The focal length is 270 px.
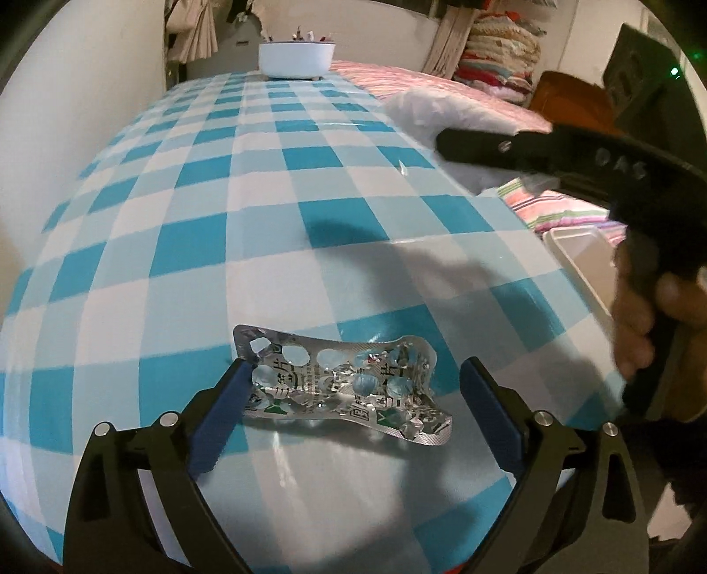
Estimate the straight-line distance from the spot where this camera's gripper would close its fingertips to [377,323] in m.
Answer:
0.029

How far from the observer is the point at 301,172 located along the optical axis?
24.1 cm

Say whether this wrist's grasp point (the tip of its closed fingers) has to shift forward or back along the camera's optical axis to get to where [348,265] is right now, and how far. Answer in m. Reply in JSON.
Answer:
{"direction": "forward", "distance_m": 0.045}

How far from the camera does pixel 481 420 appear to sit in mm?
85

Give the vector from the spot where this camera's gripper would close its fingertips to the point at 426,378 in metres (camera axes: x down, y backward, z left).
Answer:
(0.004, 0.017, -0.032)

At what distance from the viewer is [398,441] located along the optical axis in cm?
11.2

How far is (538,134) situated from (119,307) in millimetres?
238

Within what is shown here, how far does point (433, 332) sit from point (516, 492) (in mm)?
115

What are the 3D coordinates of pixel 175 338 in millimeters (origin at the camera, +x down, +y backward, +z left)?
(27, -125, 98)

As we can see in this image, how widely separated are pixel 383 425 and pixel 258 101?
1.804 feet

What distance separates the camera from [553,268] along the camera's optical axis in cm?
21.9

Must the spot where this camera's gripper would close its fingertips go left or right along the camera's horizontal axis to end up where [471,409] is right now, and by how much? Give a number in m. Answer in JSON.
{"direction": "right", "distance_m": 0.047}

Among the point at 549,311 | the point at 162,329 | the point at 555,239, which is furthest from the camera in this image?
the point at 555,239

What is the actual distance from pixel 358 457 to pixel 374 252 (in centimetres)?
12.9

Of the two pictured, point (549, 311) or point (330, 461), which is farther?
point (549, 311)

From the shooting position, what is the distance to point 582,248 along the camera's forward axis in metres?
0.337

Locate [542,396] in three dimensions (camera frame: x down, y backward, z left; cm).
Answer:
(6.8, -13.4, -12.0)

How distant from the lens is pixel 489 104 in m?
0.908

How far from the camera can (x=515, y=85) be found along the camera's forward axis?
168.2cm

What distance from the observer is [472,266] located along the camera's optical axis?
0.195 metres

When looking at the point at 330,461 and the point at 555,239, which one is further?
the point at 555,239

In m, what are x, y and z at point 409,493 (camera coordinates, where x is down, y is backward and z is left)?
(0.092, -0.097, -0.025)

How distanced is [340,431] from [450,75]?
3.133 m

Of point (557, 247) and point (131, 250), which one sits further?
point (557, 247)

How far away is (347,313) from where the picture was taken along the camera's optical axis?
0.153m

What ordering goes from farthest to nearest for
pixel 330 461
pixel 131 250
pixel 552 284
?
pixel 552 284 > pixel 131 250 > pixel 330 461

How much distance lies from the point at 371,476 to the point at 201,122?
1.587 feet
